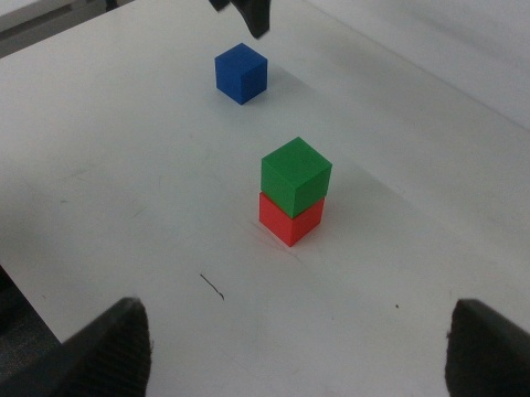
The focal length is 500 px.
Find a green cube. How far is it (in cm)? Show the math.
Pixel: (297, 169)
Endpoints: (271, 199), (317, 153)
Size in the image = sqrt((317 - 271)**2 + (199 - 153)**2) = 65 px
Actual size ~ 6.7 cm
Distance from the camera = focal length * actual size / size in the image = 500 * 6.7 / 65 = 51.5 cm
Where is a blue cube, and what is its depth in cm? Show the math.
Pixel: (241, 64)
Endpoints: (217, 88), (264, 58)
Size in the image = sqrt((264 - 217)**2 + (88 - 58)**2) = 56 px
Actual size ~ 7.8 cm
Distance from the camera = focal length * actual size / size in the image = 500 * 7.8 / 56 = 69.6 cm
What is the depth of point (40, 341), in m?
1.269
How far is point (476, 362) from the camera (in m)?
0.104
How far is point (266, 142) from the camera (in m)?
0.638
